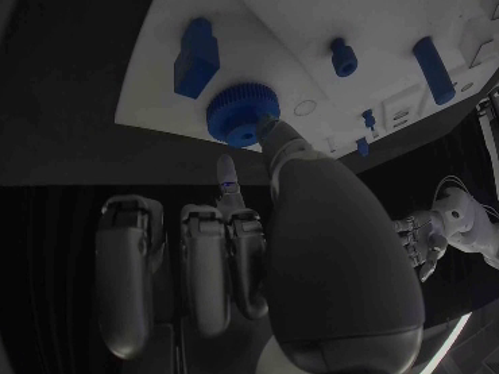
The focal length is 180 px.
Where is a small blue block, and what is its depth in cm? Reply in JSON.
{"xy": [197, 54], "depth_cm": 6.2}
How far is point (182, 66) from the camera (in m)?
0.068
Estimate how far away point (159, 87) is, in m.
0.094
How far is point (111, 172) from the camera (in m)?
0.165
